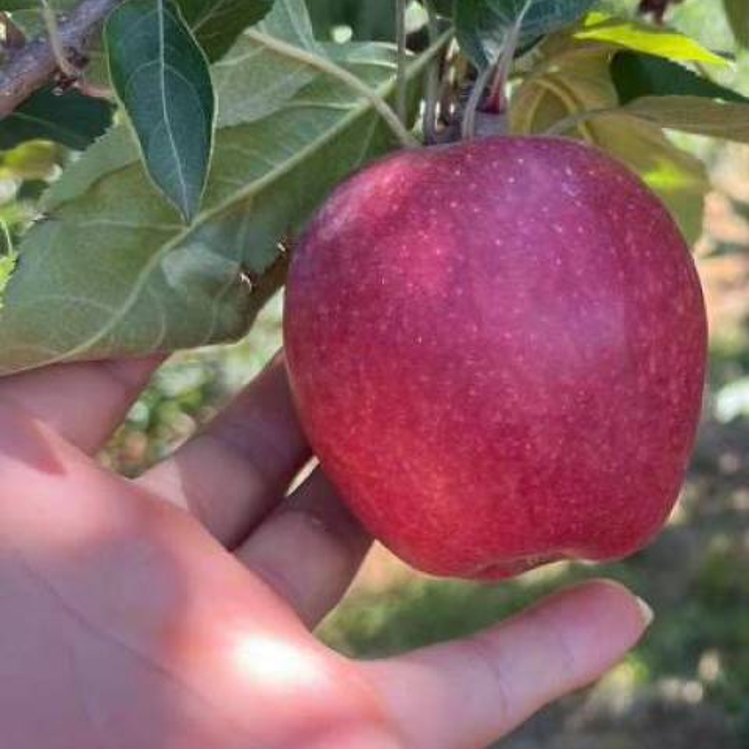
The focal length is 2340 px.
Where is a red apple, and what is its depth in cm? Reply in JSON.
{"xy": [498, 354], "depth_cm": 42.7}
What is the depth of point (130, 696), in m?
0.46
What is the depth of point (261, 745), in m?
0.47
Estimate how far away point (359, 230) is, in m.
0.43
